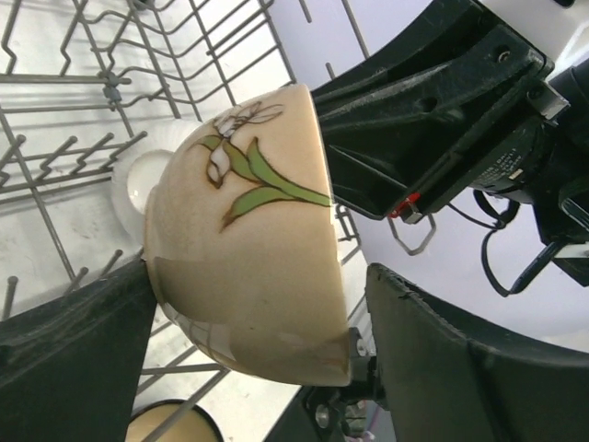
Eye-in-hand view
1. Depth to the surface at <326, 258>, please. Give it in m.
0.102 m
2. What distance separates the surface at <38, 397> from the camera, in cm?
7.1 cm
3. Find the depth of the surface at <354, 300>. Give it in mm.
728 mm
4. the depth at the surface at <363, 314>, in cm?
73.9 cm
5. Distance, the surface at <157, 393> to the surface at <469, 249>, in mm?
614 mm
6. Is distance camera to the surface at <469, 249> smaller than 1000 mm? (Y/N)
Y
